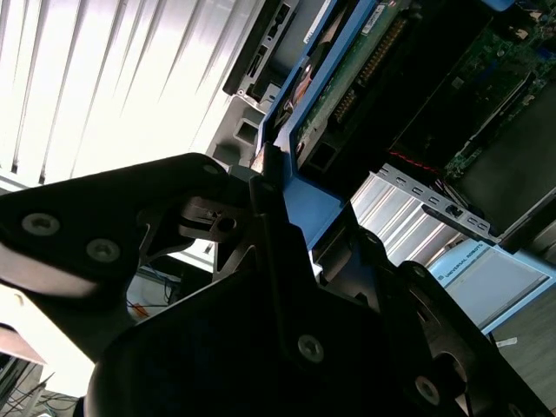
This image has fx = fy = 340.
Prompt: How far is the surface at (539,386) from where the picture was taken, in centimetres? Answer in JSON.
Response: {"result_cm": 227.8}

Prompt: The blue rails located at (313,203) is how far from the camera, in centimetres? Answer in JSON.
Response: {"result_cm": 13.8}

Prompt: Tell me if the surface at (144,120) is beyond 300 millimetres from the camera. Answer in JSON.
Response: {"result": true}

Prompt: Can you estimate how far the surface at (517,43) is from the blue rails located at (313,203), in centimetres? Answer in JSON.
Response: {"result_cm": 42.4}

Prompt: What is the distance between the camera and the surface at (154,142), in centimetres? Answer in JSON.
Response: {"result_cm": 49.4}

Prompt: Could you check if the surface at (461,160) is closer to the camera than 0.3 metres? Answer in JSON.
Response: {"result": false}

